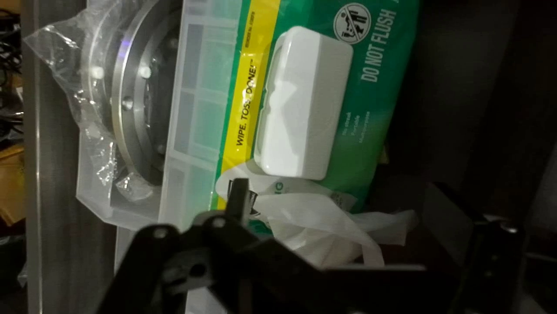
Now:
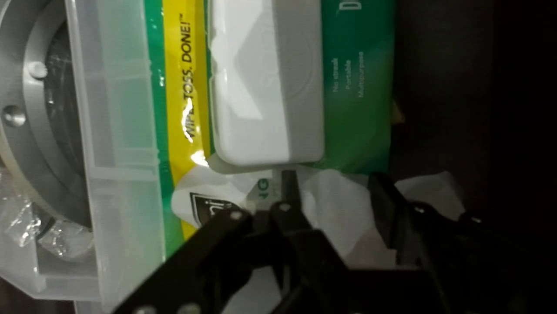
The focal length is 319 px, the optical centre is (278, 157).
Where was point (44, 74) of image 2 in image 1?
[148, 76]
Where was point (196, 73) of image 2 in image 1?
[252, 102]
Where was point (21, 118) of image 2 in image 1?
[130, 105]
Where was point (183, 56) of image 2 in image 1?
[247, 90]
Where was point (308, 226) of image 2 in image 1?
on the gripper
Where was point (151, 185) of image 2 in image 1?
[208, 172]
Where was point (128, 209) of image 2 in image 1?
[189, 183]
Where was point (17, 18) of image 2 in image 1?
[140, 33]
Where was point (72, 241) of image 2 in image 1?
[136, 189]
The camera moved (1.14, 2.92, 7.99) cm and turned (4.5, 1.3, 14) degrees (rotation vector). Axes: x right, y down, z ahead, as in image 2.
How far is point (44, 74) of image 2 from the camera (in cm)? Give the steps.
Same point in image 1: (148, 76)
Lens distortion: small
Corrected for the turn = (148, 76) rotated by (-4.5, -1.3, -14) degrees = (129, 136)
Parallax in x = 129 - 44 = 85 px
Pixels from centre = 129 - 278 = -149 px
Depth = (focal length · move right - pixels from centre · move ahead) / parallax = (319 · 1.14 - (-149) · 7.99) / 85 = (363.66 - (-1190.51)) / 85 = 1554.17 / 85 = 18.3 cm
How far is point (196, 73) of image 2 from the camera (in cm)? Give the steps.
Same point in image 1: (252, 102)
Lens distortion: small
Corrected for the turn = (252, 102) rotated by (-4.5, -1.3, -14) degrees = (236, 136)
Parallax in y = 136 - 73 = 63 px
Pixels from centre = 136 - 157 = -21 px
Depth = (focal length · move down - pixels from centre · move ahead) / parallax = (319 · 2.92 - (-21) · 7.99) / 63 = (931.48 - (-167.79)) / 63 = 1099.27 / 63 = 17.4 cm
